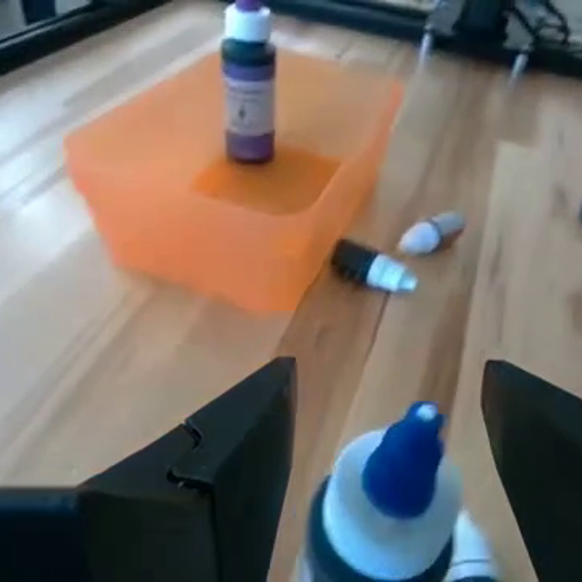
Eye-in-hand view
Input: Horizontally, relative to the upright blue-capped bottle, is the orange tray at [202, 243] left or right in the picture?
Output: left
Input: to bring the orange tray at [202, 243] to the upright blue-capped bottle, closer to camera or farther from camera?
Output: closer
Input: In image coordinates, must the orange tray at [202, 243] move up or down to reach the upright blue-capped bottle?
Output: down
